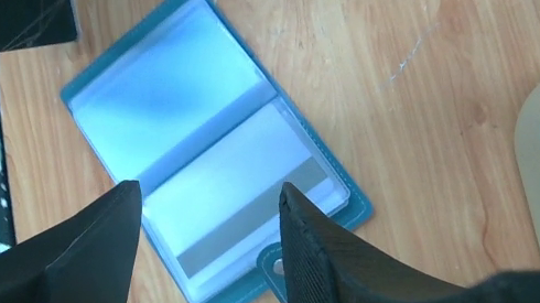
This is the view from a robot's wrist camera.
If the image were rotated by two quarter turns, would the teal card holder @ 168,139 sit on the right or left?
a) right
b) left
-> a) right
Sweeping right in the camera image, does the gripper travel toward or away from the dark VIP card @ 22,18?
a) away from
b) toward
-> a) away from
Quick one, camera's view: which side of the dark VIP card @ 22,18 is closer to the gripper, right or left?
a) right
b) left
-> a) right
